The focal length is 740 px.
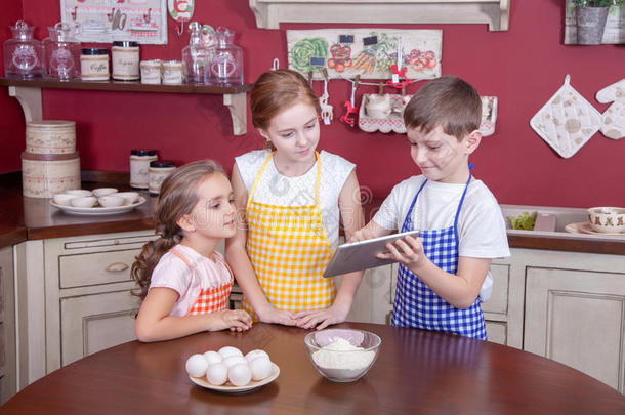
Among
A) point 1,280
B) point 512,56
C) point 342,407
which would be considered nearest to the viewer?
point 342,407

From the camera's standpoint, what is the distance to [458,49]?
2.75 metres

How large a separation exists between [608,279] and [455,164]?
91cm

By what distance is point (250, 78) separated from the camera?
118 inches

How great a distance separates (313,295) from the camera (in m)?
1.96

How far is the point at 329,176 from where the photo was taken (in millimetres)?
1984

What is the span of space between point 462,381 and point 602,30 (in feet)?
5.49

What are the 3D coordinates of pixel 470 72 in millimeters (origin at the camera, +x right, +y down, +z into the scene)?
(586, -501, 2756)

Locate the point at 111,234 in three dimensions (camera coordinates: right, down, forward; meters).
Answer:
(-0.68, 0.09, 2.52)

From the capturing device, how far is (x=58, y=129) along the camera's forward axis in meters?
2.86

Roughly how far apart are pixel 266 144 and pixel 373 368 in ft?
2.78

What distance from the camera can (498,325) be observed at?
95.4 inches

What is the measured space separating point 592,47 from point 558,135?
33cm

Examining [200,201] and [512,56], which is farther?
[512,56]

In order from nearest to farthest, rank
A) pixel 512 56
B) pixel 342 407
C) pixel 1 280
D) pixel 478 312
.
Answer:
1. pixel 342 407
2. pixel 478 312
3. pixel 1 280
4. pixel 512 56

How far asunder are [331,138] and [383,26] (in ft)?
1.56

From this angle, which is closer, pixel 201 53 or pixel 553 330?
pixel 553 330

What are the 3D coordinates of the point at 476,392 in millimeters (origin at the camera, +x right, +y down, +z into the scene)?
(287, 323, 1298)

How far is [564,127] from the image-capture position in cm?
270

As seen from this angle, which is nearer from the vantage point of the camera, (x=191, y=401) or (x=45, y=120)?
(x=191, y=401)

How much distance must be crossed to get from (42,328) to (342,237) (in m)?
1.03

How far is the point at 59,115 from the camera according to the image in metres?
3.24

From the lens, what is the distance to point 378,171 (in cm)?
292
